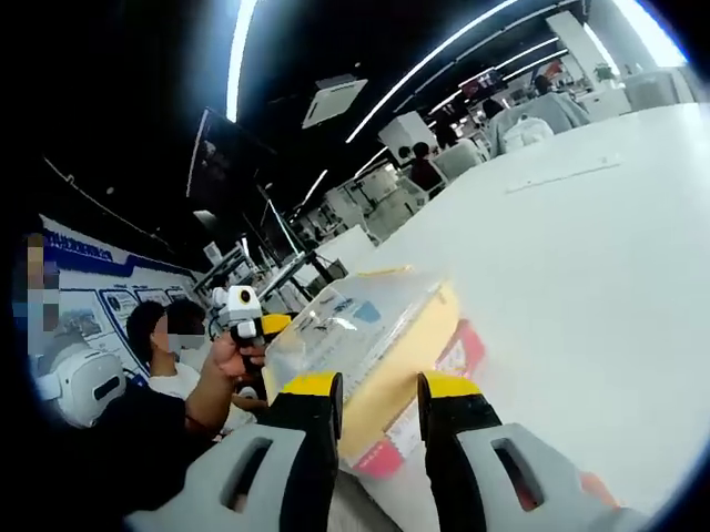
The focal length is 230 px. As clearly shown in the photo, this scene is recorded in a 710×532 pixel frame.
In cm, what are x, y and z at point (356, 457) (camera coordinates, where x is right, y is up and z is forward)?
(-1.5, -11.5, 11.0)

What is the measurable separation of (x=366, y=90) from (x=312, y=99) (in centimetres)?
128.4

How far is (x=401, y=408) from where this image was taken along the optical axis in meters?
0.126

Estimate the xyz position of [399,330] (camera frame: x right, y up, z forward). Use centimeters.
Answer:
(1.1, -3.6, 13.4)

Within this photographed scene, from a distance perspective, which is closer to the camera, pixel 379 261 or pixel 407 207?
pixel 379 261

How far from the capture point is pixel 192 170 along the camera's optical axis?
2.385ft

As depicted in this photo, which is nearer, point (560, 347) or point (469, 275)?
point (560, 347)

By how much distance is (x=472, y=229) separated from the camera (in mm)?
431

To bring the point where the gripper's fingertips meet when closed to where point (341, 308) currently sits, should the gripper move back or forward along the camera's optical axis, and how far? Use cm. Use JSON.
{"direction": "forward", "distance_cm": 9.0}

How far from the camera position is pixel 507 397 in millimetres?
136

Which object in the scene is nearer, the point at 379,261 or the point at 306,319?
the point at 306,319

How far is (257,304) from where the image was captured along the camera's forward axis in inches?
14.86

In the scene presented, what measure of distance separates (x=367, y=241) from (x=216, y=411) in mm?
2057

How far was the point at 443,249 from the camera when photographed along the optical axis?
0.440m

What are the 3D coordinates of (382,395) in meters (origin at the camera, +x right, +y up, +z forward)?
(0.001, -0.071, 0.119)

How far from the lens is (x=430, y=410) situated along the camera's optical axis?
0.073 metres

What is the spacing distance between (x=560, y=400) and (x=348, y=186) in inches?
211.93

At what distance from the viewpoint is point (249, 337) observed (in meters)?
0.300

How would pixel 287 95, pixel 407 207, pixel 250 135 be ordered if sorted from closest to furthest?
1. pixel 250 135
2. pixel 287 95
3. pixel 407 207

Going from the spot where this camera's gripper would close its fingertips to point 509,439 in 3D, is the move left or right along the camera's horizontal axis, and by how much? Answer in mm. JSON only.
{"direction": "right", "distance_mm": 26}

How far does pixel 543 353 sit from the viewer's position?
5.68 inches

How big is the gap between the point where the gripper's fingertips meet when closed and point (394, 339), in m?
0.016

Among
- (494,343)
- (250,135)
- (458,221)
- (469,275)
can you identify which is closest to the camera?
(494,343)

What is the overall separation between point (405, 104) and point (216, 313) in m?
5.637

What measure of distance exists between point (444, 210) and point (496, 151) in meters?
0.730

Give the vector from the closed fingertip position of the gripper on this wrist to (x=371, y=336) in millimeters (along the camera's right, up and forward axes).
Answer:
(-17, 13, 19)

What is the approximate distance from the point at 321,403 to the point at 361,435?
0.194 ft
